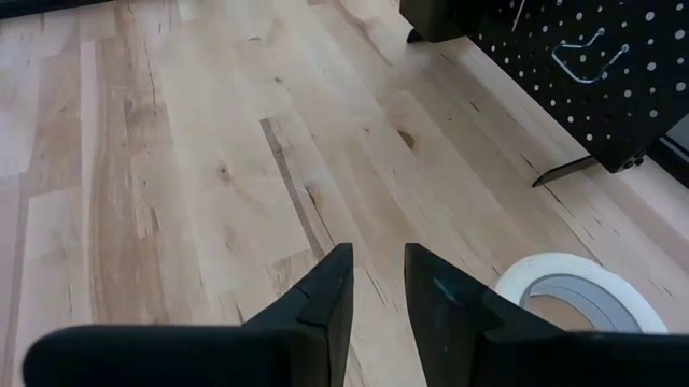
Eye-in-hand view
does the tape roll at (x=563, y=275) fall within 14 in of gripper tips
Yes.
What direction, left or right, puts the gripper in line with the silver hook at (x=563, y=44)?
Right.
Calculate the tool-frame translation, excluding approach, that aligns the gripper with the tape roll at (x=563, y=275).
5.7 in to the right, 3.3 in down.
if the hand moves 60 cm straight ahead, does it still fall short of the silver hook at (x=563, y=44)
No.
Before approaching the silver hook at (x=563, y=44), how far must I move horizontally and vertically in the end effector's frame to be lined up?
7.5 in to the right, 2.9 in up.
